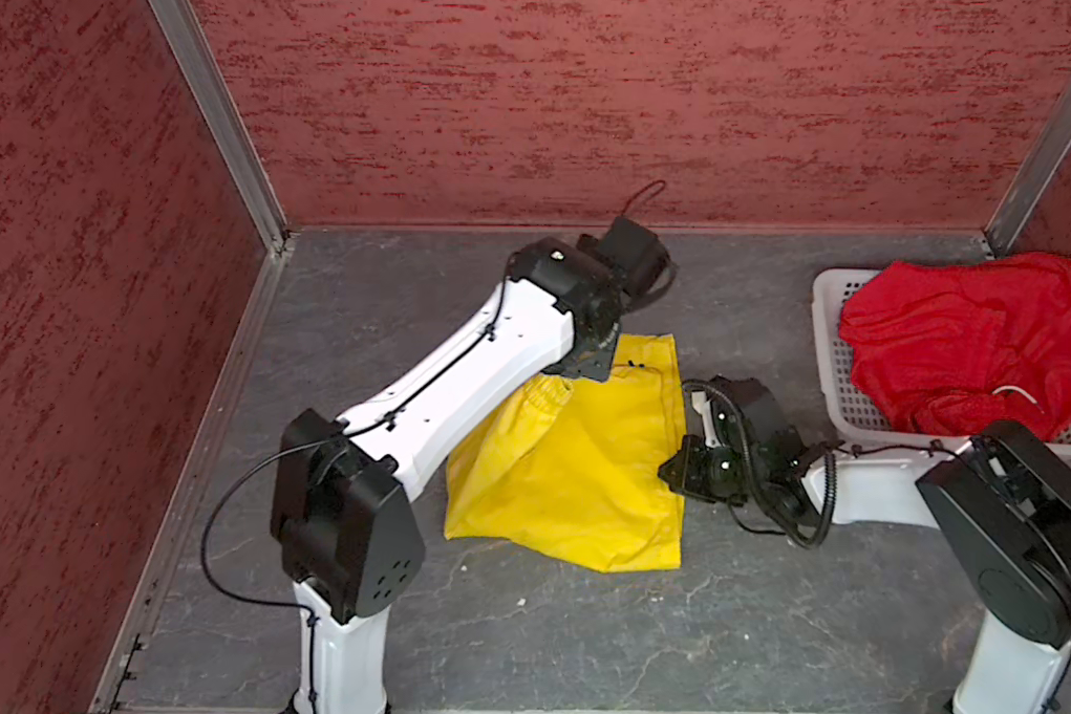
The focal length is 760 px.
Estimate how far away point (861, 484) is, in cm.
65.0
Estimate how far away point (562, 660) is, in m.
0.823
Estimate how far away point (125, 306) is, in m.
0.892
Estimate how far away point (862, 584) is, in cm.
88.3
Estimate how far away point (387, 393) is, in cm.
51.9
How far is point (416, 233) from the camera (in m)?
1.234
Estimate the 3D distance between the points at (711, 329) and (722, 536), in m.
0.325
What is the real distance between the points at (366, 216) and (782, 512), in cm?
84.9
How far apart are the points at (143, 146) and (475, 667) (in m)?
0.730
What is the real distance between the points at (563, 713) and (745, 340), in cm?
55.2
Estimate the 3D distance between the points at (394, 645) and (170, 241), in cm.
58.2
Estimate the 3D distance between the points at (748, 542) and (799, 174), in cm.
57.4
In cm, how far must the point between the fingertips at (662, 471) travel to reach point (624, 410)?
9.6
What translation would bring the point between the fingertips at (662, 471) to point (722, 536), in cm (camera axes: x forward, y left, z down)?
-4.7, -6.9, 6.8
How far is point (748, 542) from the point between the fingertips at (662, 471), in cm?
13.5
